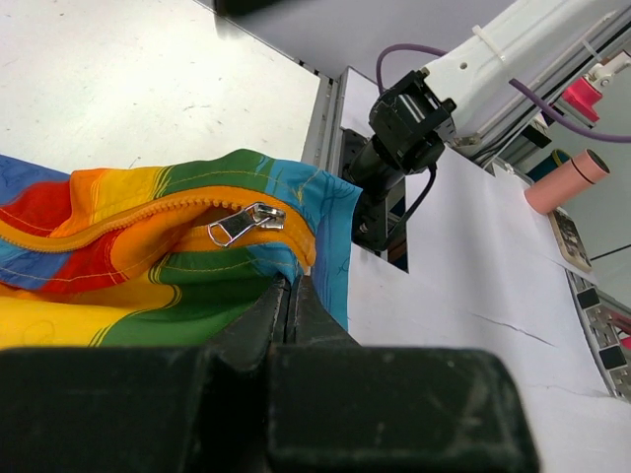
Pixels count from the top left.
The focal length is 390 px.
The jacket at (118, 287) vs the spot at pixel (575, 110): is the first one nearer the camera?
yes

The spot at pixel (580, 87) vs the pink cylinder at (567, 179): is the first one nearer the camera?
no

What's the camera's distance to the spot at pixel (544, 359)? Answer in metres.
The spot at pixel (544, 359) lies at roughly 0.526 metres from the camera.

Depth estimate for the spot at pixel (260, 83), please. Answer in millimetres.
Measured from the camera, the spot at pixel (260, 83) is 530 millimetres away.

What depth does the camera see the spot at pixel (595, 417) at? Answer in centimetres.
From the viewpoint of this photo, the spot at pixel (595, 417) is 50.9 centimetres away.

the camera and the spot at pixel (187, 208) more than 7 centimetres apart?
yes

